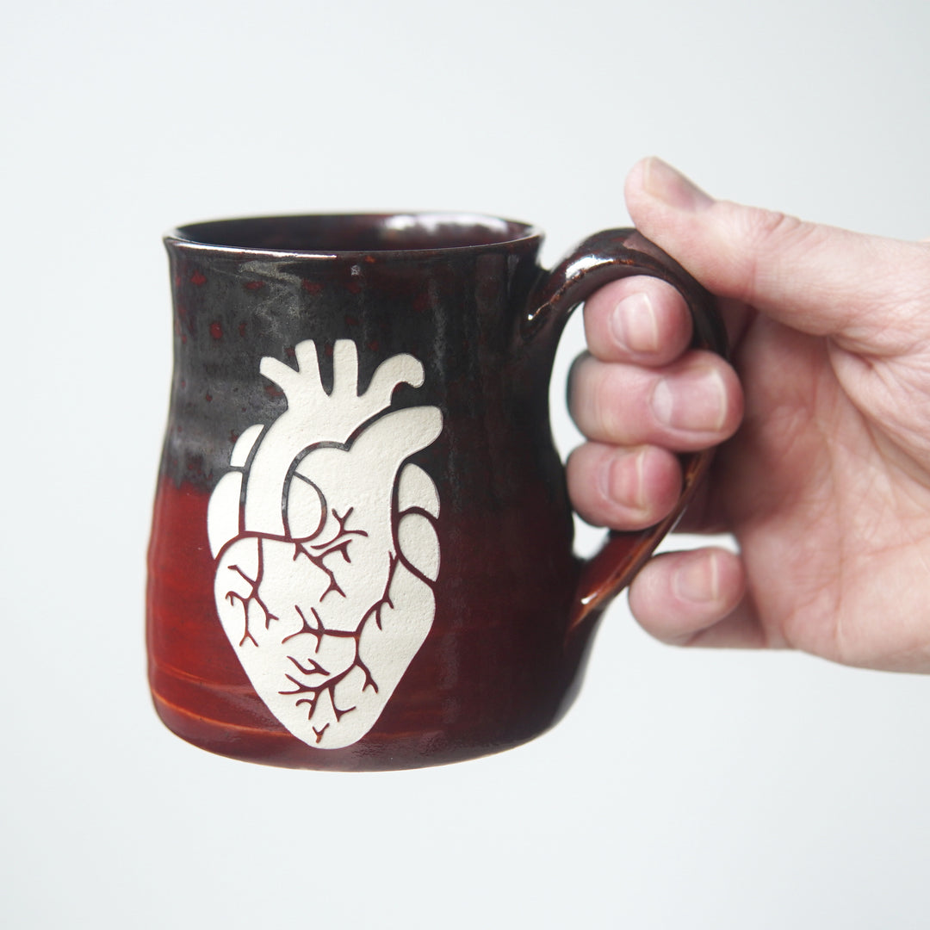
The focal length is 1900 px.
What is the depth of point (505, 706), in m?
0.390
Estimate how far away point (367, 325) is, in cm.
37.3
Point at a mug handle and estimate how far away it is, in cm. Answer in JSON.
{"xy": [707, 335], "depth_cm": 40.5}
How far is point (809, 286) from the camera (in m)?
0.405
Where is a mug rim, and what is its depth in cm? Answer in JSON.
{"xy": [368, 221], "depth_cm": 44.4}
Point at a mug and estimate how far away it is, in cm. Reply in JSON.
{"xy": [375, 487], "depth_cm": 37.5}
